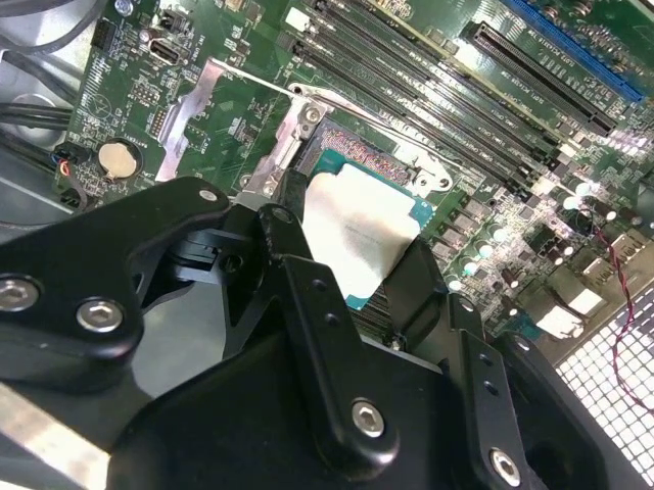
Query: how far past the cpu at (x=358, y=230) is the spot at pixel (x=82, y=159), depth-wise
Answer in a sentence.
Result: The spot at pixel (x=82, y=159) is 7.3 cm farther back.
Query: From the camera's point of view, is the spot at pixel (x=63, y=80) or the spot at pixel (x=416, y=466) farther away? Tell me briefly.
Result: The spot at pixel (x=63, y=80), I'd say.
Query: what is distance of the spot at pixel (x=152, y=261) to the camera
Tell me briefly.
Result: Around 8.6 cm.
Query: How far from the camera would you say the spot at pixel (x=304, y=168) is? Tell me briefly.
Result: Roughly 22.1 cm from the viewpoint.
